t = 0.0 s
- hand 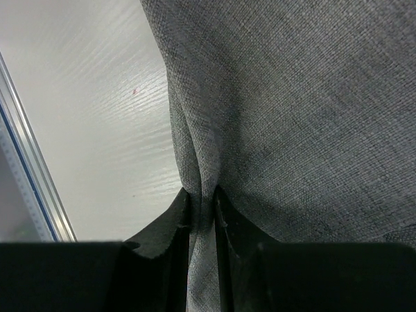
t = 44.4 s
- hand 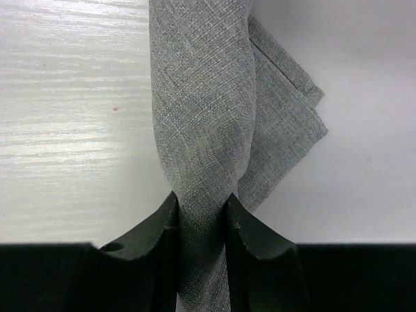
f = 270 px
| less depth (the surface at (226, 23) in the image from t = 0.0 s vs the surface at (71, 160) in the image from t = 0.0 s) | The surface at (226, 23) in the image from t = 0.0 s |
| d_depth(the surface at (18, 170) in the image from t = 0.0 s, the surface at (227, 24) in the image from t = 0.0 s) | 25.9 cm |
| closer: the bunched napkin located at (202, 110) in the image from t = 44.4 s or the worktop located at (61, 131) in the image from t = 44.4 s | The bunched napkin |
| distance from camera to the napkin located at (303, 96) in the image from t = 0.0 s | 10.5 cm |
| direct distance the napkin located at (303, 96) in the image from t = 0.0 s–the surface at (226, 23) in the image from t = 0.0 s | 4.7 cm |
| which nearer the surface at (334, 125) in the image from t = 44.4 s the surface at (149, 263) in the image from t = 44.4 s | The surface at (149, 263) in the image from t = 44.4 s |
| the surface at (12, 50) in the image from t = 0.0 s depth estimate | 27.8 cm |
